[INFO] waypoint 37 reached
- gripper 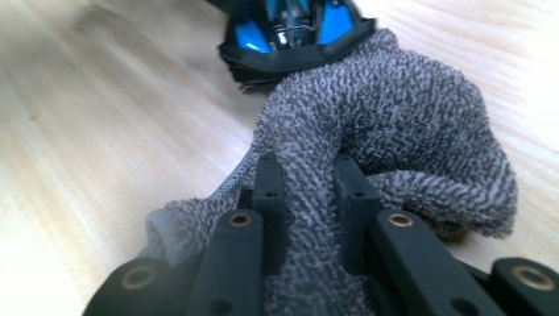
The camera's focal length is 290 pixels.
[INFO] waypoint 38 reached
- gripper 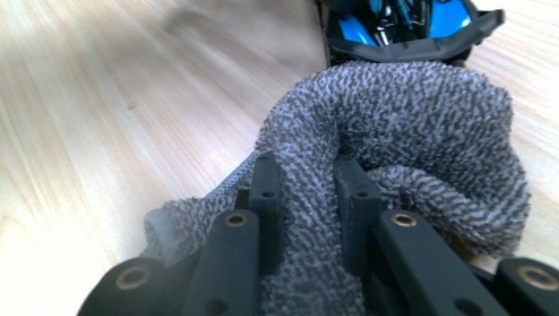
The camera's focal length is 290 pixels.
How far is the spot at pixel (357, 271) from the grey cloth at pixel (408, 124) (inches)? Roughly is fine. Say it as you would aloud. two inches
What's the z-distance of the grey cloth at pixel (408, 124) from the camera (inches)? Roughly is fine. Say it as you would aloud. three inches
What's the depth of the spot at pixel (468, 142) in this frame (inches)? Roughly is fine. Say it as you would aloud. three inches
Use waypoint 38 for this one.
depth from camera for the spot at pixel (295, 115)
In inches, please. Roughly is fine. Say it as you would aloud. four inches
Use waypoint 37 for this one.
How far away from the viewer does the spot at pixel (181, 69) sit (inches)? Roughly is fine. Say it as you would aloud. six inches
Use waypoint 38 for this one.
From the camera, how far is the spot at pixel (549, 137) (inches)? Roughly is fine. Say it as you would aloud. five inches
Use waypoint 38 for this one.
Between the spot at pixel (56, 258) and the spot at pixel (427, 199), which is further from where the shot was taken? the spot at pixel (56, 258)
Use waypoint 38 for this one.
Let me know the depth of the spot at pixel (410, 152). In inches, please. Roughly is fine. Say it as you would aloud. three inches
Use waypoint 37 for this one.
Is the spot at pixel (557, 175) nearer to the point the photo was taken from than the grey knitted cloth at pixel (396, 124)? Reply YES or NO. NO
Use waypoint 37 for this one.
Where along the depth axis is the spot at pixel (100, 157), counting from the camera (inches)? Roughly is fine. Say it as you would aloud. six inches
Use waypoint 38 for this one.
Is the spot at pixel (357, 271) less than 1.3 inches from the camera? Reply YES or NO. NO
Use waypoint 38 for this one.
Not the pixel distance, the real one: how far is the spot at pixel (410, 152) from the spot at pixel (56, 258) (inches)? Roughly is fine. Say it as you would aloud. six inches
